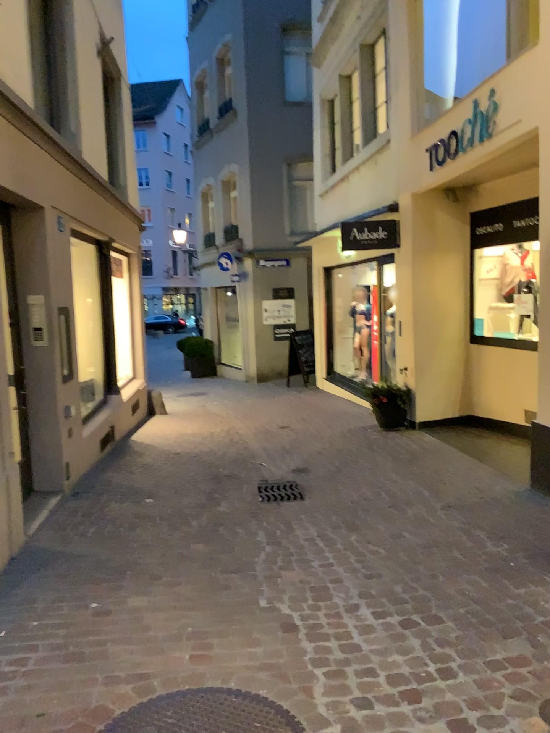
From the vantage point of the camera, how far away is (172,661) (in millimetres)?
2475

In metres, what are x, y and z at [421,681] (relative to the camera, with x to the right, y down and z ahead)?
(0.56, 1.22, 2.30)

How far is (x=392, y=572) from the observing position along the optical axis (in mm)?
3301

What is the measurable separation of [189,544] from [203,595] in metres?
0.74

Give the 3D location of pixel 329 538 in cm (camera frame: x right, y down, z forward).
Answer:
(35, 115, 388)

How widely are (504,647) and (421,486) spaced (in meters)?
2.24

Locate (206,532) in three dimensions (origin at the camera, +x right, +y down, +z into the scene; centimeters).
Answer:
(-45, 115, 402)

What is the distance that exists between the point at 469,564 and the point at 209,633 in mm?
1521

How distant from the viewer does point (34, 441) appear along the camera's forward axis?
4141 millimetres

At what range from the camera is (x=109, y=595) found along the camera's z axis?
10.1 ft

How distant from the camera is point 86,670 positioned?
2.42 m

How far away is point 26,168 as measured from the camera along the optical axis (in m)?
4.38

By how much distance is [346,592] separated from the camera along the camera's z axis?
3.09 m

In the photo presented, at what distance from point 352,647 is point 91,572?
1.57 meters

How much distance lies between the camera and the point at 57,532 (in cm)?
400

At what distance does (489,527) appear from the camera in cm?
387
